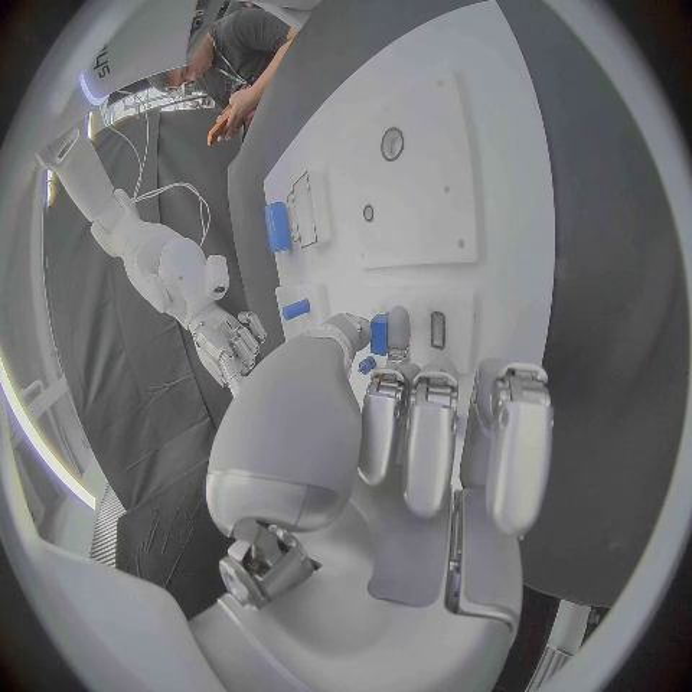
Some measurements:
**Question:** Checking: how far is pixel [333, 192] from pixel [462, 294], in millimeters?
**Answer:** 155 millimetres.

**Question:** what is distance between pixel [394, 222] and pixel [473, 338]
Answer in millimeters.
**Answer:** 92 millimetres.

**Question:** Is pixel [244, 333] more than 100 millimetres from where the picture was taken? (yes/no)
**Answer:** Yes.

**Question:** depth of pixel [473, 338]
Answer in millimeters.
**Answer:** 125 millimetres.

